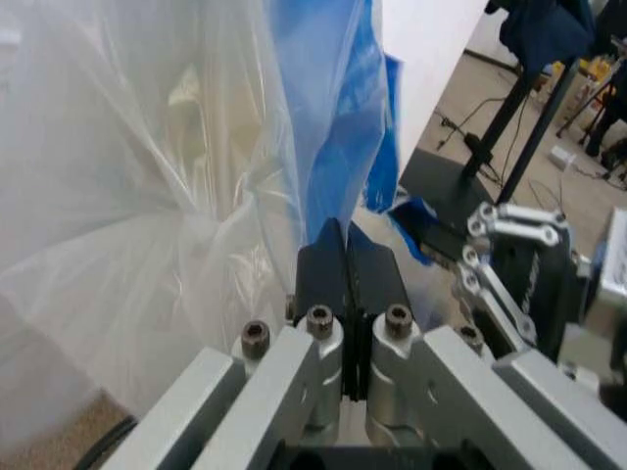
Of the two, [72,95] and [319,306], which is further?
[72,95]

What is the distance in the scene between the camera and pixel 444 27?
0.558 m

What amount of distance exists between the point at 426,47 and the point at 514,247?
436 mm

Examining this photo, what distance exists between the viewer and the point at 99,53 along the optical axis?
10.87 inches

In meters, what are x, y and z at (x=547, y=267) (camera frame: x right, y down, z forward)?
(0.160, 0.015, 0.212)

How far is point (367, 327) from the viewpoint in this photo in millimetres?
93

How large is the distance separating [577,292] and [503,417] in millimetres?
196

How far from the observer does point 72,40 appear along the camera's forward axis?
26.8cm

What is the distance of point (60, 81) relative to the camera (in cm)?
27.8

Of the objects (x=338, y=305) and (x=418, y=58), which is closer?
(x=338, y=305)

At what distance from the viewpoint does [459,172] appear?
1503mm

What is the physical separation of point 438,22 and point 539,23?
1.812 feet

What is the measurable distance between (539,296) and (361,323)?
185 mm

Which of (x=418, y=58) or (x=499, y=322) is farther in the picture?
(x=418, y=58)

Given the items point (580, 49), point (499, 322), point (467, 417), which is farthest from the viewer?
point (580, 49)

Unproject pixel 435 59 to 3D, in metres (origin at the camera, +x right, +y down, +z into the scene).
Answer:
(0.235, -0.252, 0.593)

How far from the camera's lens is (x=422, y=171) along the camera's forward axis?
136.1 centimetres

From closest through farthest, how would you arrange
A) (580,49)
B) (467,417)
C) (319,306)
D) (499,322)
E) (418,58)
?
(467,417)
(319,306)
(499,322)
(418,58)
(580,49)

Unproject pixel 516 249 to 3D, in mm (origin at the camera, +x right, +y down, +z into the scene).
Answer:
(145, 6, 222)

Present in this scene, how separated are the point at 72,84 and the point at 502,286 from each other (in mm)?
376

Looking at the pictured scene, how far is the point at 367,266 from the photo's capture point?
0.368ft

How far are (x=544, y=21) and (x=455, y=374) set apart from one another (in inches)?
43.38

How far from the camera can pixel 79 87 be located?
11.25 inches
